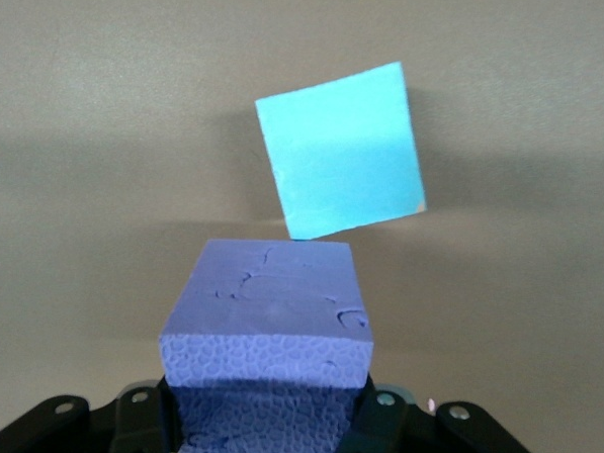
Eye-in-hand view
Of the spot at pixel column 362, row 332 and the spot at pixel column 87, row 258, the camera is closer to the spot at pixel column 362, row 332.
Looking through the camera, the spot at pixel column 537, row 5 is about 0.195 metres away.
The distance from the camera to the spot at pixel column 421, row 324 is 0.241 metres.
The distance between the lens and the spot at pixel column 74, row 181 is 0.222 metres.
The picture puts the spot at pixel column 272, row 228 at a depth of 0.227 metres.
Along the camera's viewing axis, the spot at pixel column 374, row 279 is 0.234 metres out.
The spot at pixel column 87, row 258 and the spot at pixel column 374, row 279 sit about 0.173 metres from each other.
